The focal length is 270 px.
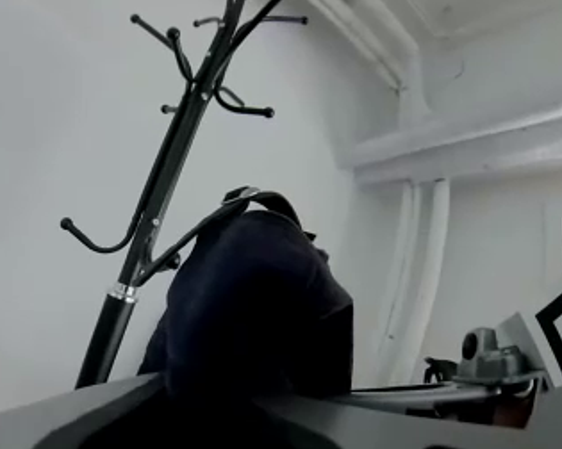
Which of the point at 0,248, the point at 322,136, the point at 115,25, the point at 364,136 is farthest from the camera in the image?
the point at 364,136

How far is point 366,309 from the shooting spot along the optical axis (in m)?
1.54

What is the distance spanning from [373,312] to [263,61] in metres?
1.50

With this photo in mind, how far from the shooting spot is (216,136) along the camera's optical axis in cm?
120.7

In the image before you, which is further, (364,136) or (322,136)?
(364,136)

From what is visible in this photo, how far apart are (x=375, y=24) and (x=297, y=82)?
68.5 cm

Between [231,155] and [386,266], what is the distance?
105.5cm

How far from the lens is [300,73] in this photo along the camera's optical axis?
5.249 ft

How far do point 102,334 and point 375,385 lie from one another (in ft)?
4.63

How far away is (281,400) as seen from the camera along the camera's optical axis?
82 millimetres

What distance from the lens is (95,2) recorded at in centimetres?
83.4

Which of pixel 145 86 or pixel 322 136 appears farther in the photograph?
pixel 322 136

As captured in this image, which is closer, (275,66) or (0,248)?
(0,248)

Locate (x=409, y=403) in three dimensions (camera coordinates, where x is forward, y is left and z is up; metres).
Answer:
(0.126, -0.071, -0.087)

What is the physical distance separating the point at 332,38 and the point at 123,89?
1.58 meters

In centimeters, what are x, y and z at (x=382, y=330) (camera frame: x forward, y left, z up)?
(143.5, -56.2, -54.3)

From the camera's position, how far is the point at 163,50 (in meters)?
1.05

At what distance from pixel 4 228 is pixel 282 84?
60.99 inches

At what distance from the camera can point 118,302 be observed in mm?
339

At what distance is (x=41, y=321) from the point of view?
0.67 meters

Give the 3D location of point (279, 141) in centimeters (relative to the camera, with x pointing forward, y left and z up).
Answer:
(145.5, -0.3, 44.0)

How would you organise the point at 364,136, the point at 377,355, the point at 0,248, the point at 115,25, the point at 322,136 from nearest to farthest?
the point at 0,248
the point at 115,25
the point at 377,355
the point at 322,136
the point at 364,136

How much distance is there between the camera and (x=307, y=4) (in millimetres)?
1664
